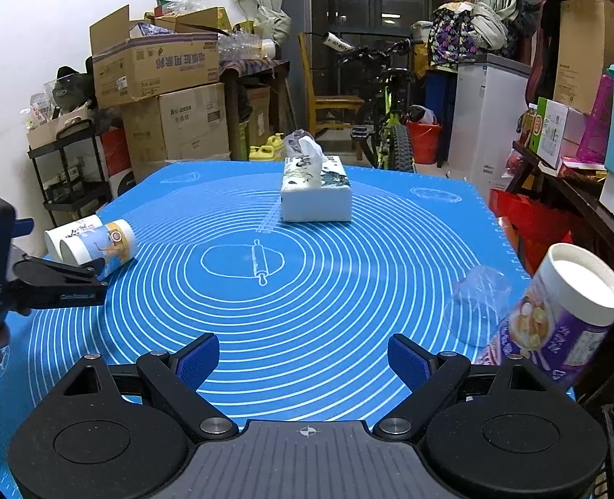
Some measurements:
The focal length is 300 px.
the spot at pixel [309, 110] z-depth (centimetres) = 193.8
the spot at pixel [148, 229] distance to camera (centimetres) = 40.5
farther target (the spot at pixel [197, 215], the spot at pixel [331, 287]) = spot at pixel [197, 215]
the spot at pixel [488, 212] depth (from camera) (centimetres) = 43.7
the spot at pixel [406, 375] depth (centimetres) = 11.3
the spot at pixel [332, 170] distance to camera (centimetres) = 42.2
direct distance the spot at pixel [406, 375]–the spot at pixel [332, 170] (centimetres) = 35.0
